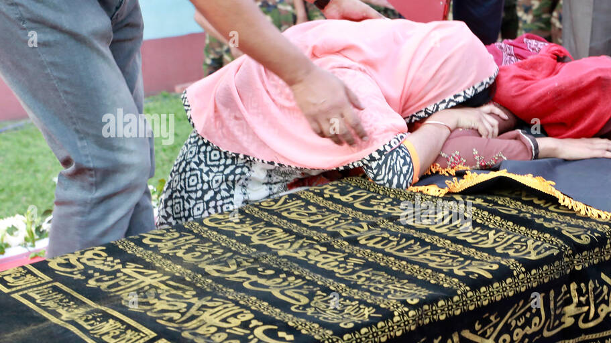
(1) Please report the distance between the lens and the pink headscarf at pixel (363,66). Use metres. A rough figure will do.
Solution: 2.5
